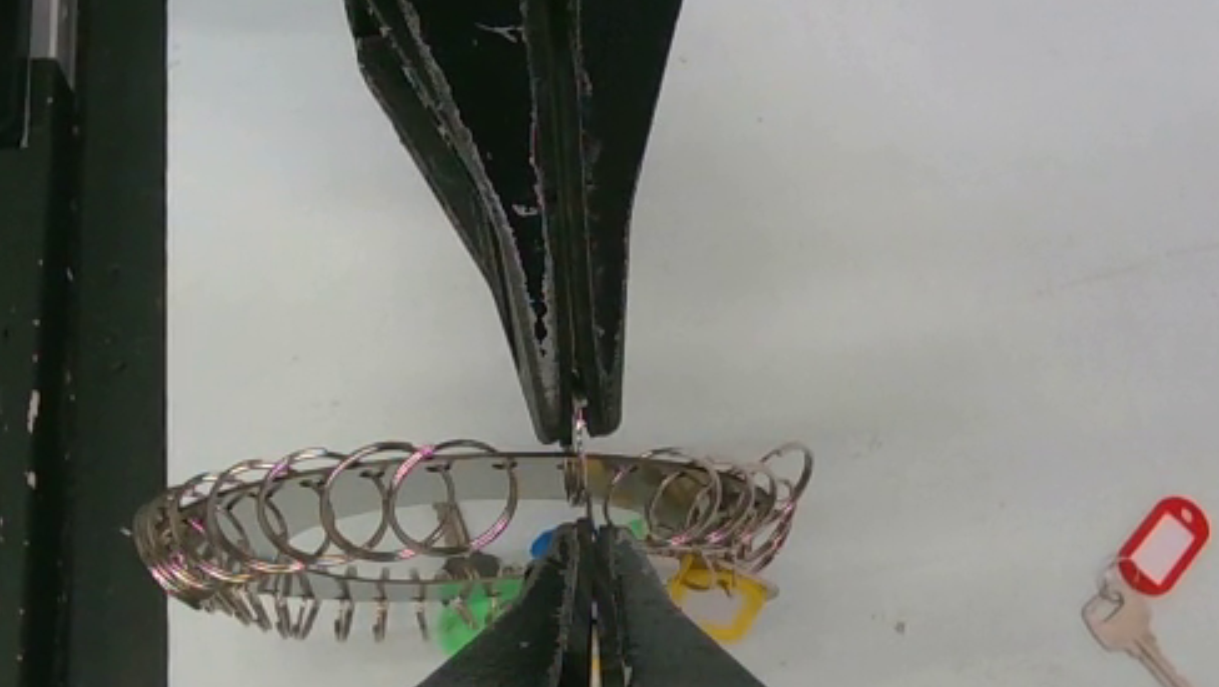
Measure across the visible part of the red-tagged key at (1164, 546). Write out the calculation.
Real size ≈ 2.2 cm
Edges: (1139, 528), (1187, 564)
Size in the image = √((1187 − 1139)² + (564 − 528)²) = 60 px
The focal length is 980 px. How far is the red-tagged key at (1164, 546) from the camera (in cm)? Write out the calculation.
Distance from the camera = focal length × real size / size in the image = 980 × 2.2 / 60 = 35.9 cm
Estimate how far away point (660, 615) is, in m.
0.105
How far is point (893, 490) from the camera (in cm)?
36.9
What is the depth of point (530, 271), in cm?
14.3
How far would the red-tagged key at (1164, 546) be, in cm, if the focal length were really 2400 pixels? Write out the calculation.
Distance from the camera = focal length × real size / size in the image = 2400 × 2.2 / 60 = 88.0 cm
